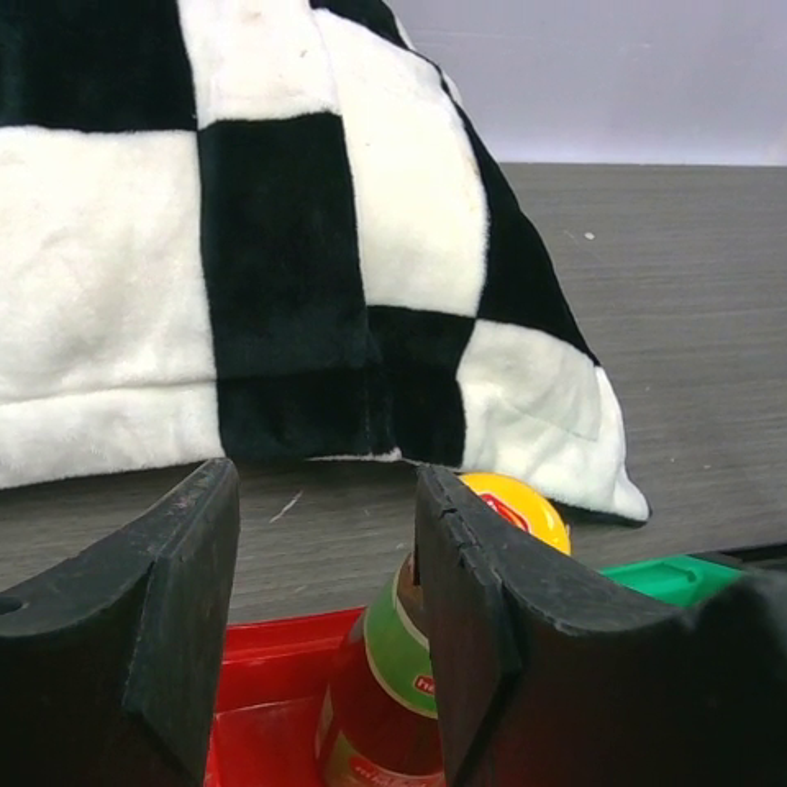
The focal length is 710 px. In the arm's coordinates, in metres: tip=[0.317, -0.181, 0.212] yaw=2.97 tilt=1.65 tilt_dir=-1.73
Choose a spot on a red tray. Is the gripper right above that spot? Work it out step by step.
Red tray: pixel (266, 661)
Where the gripper would land: (261, 770)
Offset right in the picture: about -0.003 m
Offset up in the picture: about 0.029 m
Picture right, in the arm's axes = (cos(yaw), sin(yaw)) = (cos(2.97), sin(2.97)) = (-0.985, 0.171)
Picture up, in the arm's axes = (-sin(yaw), cos(yaw)) = (-0.171, -0.985)
Move = offset right * picture right + offset up * picture up = -0.003 * (-0.985, 0.171) + 0.029 * (-0.171, -0.985) = (-0.002, -0.029) m
New position = tip + move = (0.317, -0.181) + (-0.002, -0.029) = (0.315, -0.210) m
Length of the move = sqrt((-0.002)^2 + (-0.029)^2) = 0.029 m
Lined up (within 0.02 m)? 0.029 >= 0.02, so no
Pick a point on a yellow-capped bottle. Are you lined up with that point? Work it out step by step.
Yellow-capped bottle: pixel (373, 689)
Where the gripper would land: (261, 770)
Offset right in the picture: about 0.024 m
Offset up in the picture: about -0.011 m (as if seen from straight overhead; perspective puts the point's pixel above the landing spot)
Picture right, in the arm's axes = (cos(yaw), sin(yaw)) = (cos(2.97), sin(2.97)) = (-0.985, 0.171)
Picture up, in the arm's axes = (-sin(yaw), cos(yaw)) = (-0.171, -0.985)
Move = offset right * picture right + offset up * picture up = 0.024 * (-0.985, 0.171) + (-0.011) * (-0.171, -0.985) = (-0.022, 0.015) m
New position = tip + move = (0.317, -0.181) + (-0.022, 0.015) = (0.295, -0.166) m
Length of the move = sqrt((-0.022)^2 + 0.015^2) = 0.027 m
Lined up (within 0.02 m)? 0.027 >= 0.02, so no
